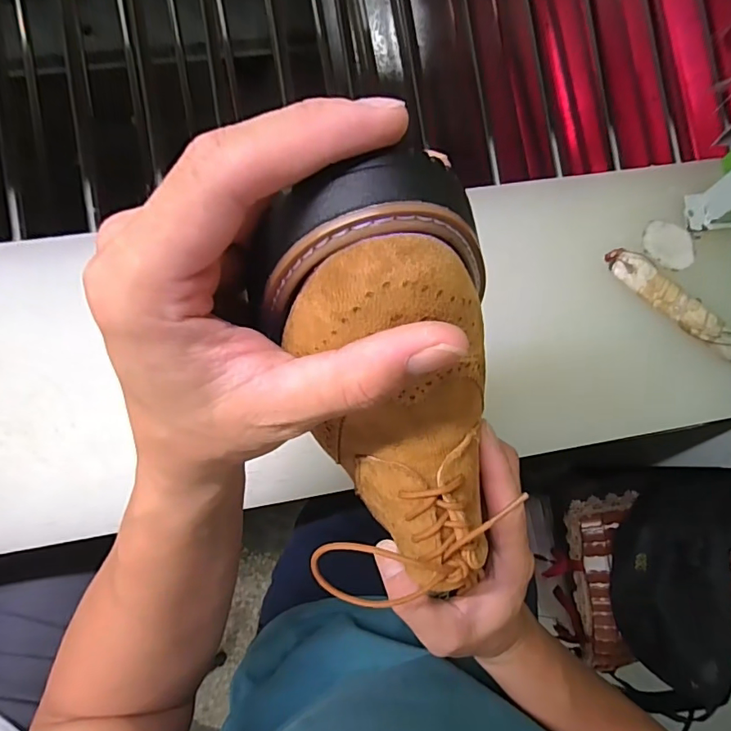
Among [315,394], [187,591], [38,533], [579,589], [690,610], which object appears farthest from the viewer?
[579,589]

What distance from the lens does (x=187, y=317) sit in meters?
0.163

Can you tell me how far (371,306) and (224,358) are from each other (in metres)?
0.053

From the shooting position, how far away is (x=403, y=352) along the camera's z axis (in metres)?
0.152

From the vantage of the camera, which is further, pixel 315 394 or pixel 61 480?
pixel 61 480

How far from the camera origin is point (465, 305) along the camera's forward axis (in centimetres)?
17.4

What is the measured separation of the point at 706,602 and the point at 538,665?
321 millimetres

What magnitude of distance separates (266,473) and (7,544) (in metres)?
0.201

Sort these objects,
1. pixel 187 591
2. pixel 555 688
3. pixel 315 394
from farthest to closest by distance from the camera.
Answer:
pixel 555 688 > pixel 187 591 > pixel 315 394

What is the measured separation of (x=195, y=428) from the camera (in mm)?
181

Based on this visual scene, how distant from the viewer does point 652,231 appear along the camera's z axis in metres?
0.433

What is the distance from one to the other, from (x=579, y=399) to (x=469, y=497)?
25.8 centimetres

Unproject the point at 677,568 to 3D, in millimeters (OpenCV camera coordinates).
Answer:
(364, 236, 503)

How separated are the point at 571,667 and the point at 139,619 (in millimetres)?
287

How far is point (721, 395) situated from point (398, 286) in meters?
0.400

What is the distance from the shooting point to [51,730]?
277 mm

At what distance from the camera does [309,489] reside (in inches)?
16.20

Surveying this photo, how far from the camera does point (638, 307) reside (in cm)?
41.6

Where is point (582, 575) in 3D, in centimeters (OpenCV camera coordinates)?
(29.7, 28.6, 60.3)

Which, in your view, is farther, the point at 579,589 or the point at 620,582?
the point at 579,589

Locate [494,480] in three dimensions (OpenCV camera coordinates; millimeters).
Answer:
(68, 60, 243)

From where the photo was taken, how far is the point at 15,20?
2.498 feet

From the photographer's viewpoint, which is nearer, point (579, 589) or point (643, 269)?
point (643, 269)
